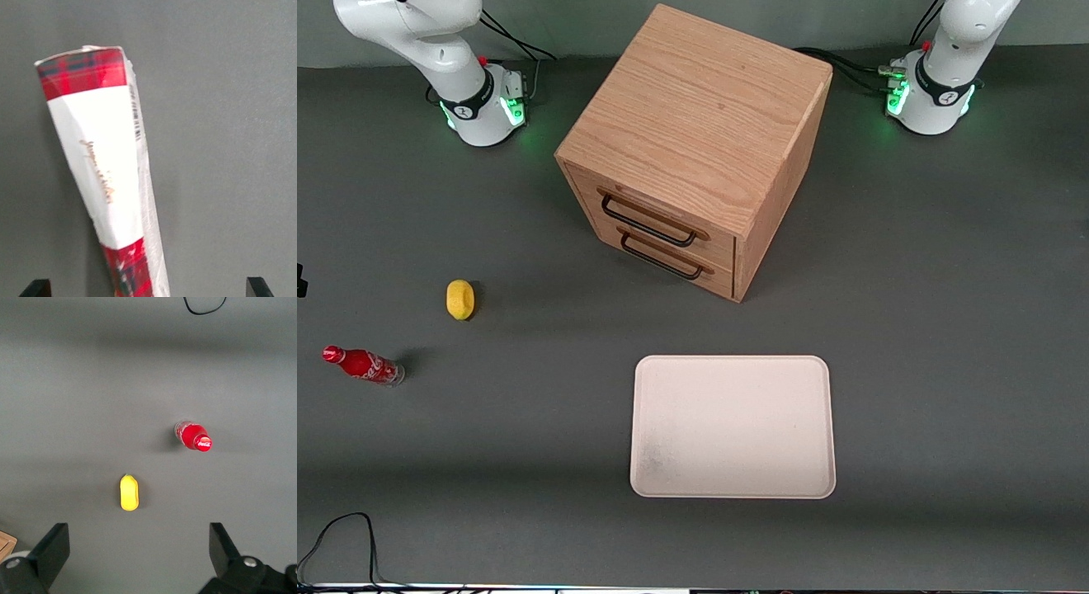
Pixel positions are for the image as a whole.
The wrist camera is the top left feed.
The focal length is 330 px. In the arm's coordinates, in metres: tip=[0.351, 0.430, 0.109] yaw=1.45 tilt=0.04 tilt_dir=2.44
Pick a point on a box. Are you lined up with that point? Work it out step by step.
Box: pixel (112, 213)
Spot straight below the gripper: (146, 278)
Gap right in the image ≈ -0.015 m
Gap up in the image ≈ 0.034 m
Image right, in the arm's axes = (cos(yaw), sin(yaw)) = (cos(1.45), sin(1.45)) = (0.121, 0.993)
Image up, in the arm's axes = (-sin(yaw), cos(yaw)) = (-0.993, 0.121)
Move = gap right · image right + gap up · image up = -0.015 · (0.121, 0.993) + 0.034 · (-0.993, 0.121) = (-0.036, -0.011) m
Target = tip + move = (0.351, 0.430) + (-0.036, -0.011) = (0.315, 0.419) m
Length of the move = √((-0.036)² + (-0.011)²) = 0.038 m
Lined up (within 0.02 m)? 0.038 ≥ 0.02, so no
